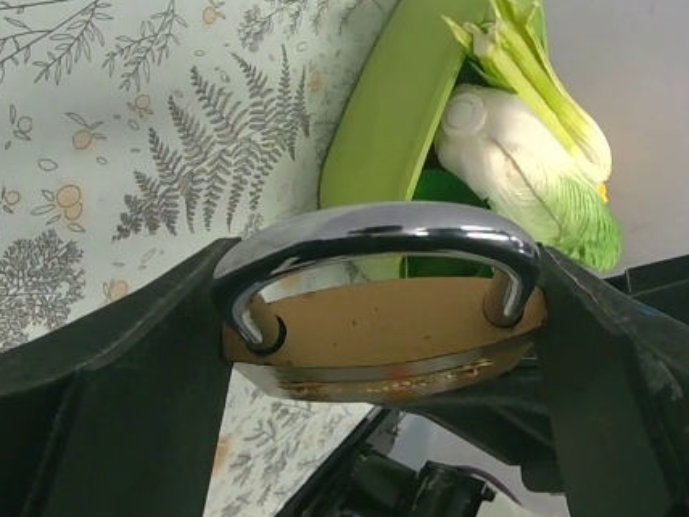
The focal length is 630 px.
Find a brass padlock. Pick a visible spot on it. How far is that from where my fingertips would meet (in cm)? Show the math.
Where the fingertips would meet: pixel (387, 258), depth ≈ 14.9 cm
Brass padlock: pixel (382, 340), depth ≈ 12.2 cm
Forward = object depth - fingertip depth = 12.2 - 14.9 = -2.7 cm
Right of the fingertips ≈ -0.1 cm
Down from the fingertips ≈ 1.3 cm
Distance = sqrt(forward^2 + right^2 + down^2) = sqrt((-2.7)^2 + (-0.1)^2 + 1.3^2) = 3.0 cm
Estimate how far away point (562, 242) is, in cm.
51.7
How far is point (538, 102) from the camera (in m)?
0.459
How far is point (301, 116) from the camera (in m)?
0.402
